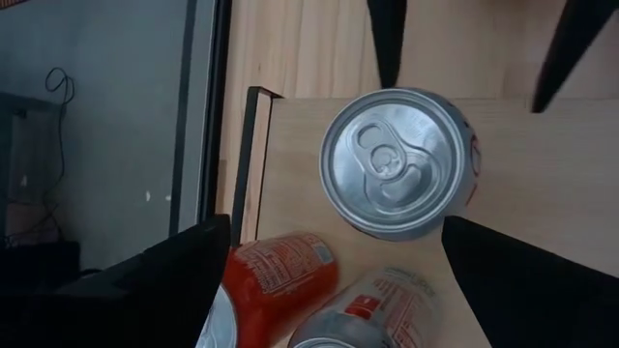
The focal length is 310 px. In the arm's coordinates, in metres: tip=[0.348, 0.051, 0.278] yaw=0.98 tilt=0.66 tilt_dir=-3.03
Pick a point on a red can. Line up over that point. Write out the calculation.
Red can: pixel (280, 275)
Spot straight below the gripper: (350, 230)
Offset right in the picture ≈ -0.059 m
Offset up in the picture ≈ -0.027 m
Picture right, in the arm's axes = (cos(yaw), sin(yaw)) = (cos(0.98), sin(0.98)) = (0.557, 0.830)
Picture up, in the arm's axes = (-sin(yaw), cos(yaw)) = (-0.830, 0.557)
Move = offset right × picture right + offset up × picture up = -0.059 × (0.557, 0.830) + (-0.027) × (-0.830, 0.557) = (-0.010, -0.064) m
Target = tip + move = (0.348, 0.051) + (-0.010, -0.064) = (0.338, -0.013) m
Distance to move = √((-0.010)² + (-0.064)²) = 0.065 m
Already lined up (within 0.02 m)? 0.065 ≥ 0.02, so no
